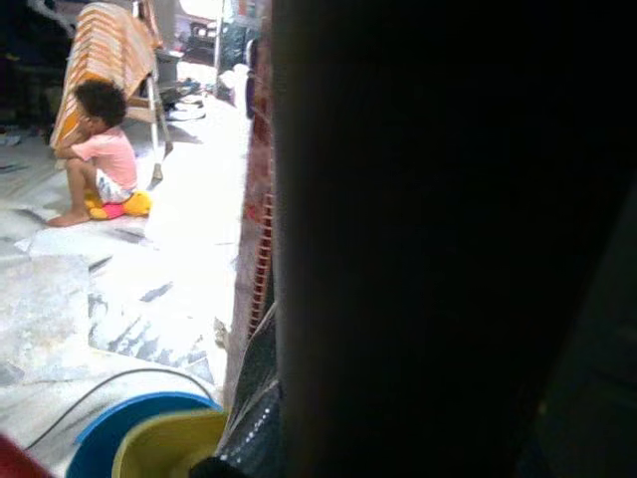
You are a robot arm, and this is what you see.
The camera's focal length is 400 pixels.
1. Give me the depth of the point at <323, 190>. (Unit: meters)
0.061 m
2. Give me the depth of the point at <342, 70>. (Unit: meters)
0.056 m
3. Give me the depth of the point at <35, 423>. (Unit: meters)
0.902 m
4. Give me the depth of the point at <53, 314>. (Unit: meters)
1.187 m
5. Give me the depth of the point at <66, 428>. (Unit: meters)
0.902 m
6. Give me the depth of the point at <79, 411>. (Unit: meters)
0.941 m
